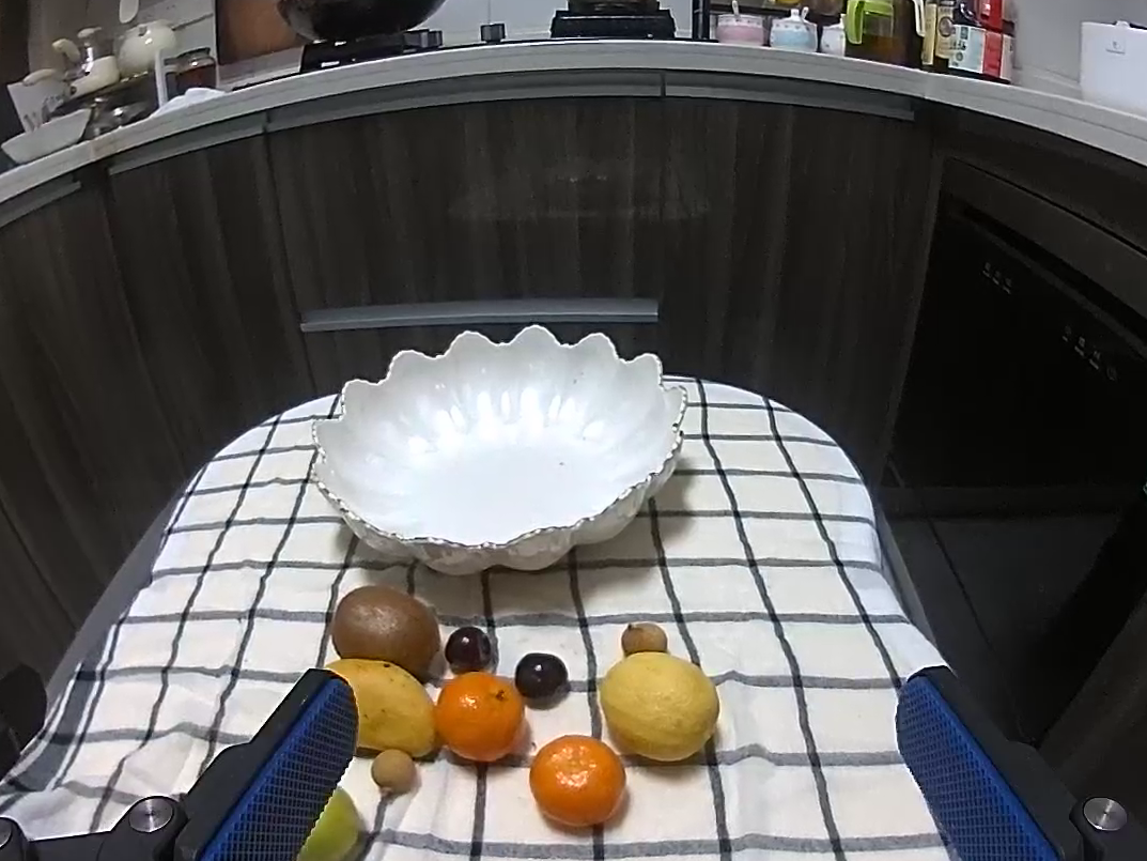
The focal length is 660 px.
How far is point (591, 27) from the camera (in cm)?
87.6
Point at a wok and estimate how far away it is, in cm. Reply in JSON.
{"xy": [387, 2], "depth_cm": 83.8}
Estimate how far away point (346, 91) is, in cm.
74.8
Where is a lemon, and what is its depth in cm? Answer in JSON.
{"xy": [660, 703], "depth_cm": 30.4}
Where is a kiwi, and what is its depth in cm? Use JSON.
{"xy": [381, 625], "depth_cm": 34.5}
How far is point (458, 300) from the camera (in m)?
0.97
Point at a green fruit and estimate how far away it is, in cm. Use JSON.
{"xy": [334, 832], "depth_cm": 25.4}
